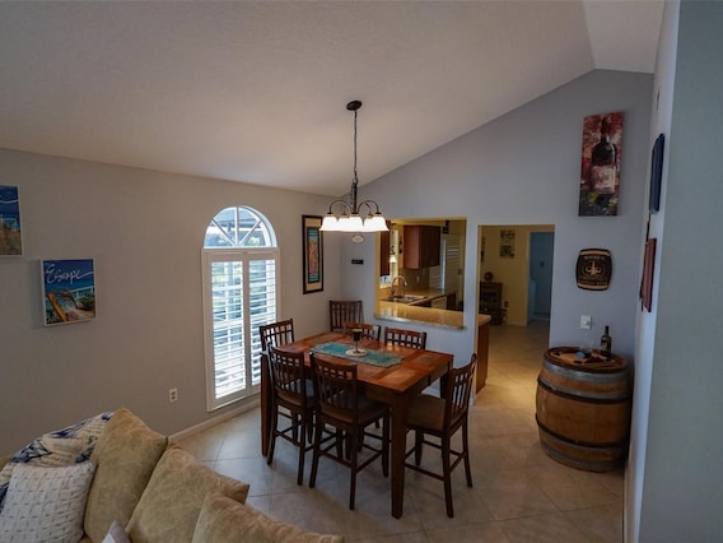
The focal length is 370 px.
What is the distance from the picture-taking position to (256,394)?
4.22m

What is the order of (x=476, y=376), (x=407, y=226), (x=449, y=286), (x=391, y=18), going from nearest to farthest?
(x=391, y=18) < (x=476, y=376) < (x=407, y=226) < (x=449, y=286)

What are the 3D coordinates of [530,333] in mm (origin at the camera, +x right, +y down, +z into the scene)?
(3327, 1219, 7205)

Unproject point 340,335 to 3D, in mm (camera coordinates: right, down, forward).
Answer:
(-210, 655, 3751)

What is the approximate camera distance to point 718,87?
4.24ft

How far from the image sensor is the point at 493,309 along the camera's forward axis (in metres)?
7.87

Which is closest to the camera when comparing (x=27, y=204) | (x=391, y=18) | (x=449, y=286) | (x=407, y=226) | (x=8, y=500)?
(x=8, y=500)

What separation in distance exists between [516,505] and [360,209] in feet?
11.9

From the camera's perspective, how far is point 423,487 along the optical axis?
2.81 m

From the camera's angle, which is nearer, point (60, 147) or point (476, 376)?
point (60, 147)

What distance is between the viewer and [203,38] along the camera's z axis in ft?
6.39

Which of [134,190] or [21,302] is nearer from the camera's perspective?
[21,302]

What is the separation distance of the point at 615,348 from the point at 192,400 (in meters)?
4.02

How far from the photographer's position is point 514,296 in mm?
7858

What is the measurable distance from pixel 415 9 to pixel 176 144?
196cm

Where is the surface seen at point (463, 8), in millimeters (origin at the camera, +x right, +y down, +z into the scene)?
(602, -1538, 2150)

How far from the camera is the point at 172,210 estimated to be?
3315 millimetres

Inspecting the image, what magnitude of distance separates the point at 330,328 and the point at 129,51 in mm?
3838

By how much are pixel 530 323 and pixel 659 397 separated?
7104 mm

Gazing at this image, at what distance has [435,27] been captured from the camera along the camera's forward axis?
2266 millimetres

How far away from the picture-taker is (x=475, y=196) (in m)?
4.08

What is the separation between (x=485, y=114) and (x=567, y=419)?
2.92 m
